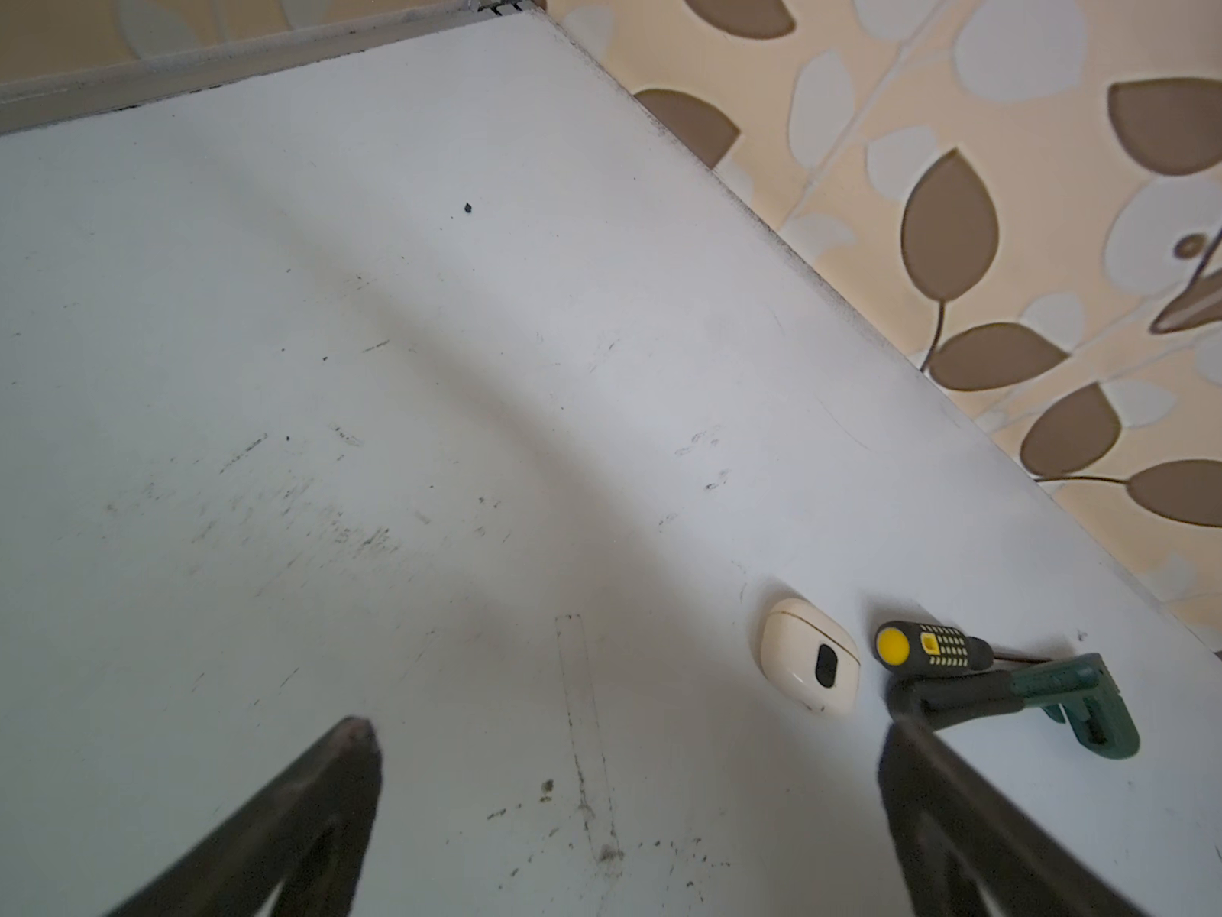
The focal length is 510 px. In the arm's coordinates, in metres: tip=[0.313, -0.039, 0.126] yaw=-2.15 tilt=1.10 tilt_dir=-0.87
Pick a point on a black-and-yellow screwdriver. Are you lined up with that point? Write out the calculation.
Black-and-yellow screwdriver: at (916, 647)
Spot straight below the gripper: (463, 776)
Gap right in the picture ≈ 0.221 m
Gap up in the picture ≈ 0.056 m
Picture right, in the arm's axes = (cos(yaw), sin(yaw)) = (cos(-2.15), sin(-2.15)) = (-0.547, -0.837)
Picture up, in the arm's axes = (-sin(yaw), cos(yaw)) = (0.837, -0.547)
Move = gap right · picture right + gap up · picture up = 0.221 · (-0.547, -0.837) + 0.056 · (0.837, -0.547) = (-0.074, -0.216) m
Goal = tip + move = (0.313, -0.039) + (-0.074, -0.216) = (0.239, -0.255) m
Distance to move = √((-0.074)² + (-0.216)²) = 0.228 m
Lined up (within 0.02 m)? 0.228 ≥ 0.02, so no
